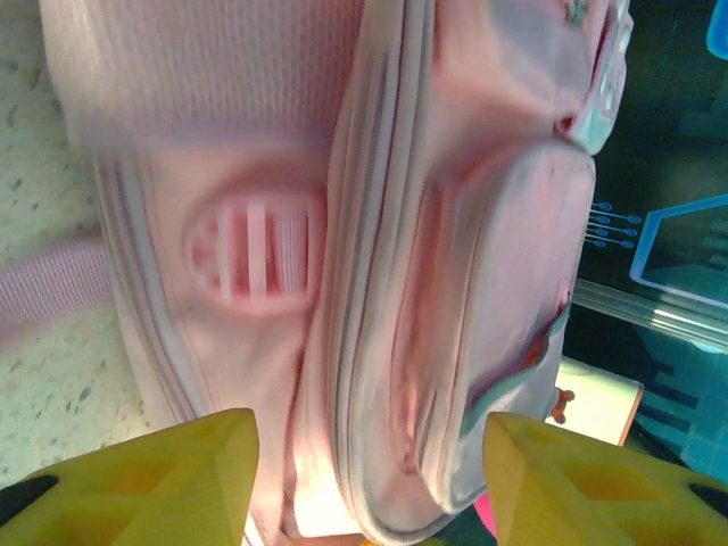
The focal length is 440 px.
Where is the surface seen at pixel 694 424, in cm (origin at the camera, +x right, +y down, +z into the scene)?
(54.9, 25.3, 72.8)

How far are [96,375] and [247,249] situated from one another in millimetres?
94

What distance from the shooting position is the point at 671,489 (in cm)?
6.1

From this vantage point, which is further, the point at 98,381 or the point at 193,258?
the point at 98,381

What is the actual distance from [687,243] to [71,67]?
0.73m

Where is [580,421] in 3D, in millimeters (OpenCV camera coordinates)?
(273, 188, 554)

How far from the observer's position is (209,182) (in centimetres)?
12.5

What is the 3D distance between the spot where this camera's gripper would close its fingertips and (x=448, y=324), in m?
0.06

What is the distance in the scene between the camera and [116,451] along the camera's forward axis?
71 mm

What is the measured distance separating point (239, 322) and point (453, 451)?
0.281 ft

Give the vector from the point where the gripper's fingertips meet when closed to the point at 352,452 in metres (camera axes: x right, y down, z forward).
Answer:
(-0.005, 0.023, 0.049)

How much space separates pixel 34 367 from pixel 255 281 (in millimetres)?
89

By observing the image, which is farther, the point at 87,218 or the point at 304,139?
the point at 87,218

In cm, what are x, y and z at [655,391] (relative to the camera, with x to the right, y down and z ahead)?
(51.1, 20.9, 76.7)

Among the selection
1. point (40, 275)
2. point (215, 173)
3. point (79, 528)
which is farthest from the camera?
point (40, 275)

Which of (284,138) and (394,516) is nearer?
(284,138)

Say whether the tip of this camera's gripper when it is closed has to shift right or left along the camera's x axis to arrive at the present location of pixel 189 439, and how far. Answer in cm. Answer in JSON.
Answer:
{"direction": "left", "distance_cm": 3.1}

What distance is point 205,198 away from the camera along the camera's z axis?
0.13m

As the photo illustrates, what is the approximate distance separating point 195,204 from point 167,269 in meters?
0.02

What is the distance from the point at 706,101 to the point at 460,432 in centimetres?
44.9

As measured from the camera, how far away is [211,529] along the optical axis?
0.227ft

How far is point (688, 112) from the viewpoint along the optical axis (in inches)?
17.09

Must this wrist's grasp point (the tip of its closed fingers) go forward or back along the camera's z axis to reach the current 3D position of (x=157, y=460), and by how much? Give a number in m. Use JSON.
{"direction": "back", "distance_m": 0.022}

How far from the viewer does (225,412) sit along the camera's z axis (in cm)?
8.7

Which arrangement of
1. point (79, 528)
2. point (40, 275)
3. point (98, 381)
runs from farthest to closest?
point (98, 381) → point (40, 275) → point (79, 528)

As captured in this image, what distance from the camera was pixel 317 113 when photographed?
0.12 m

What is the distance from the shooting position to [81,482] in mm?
62
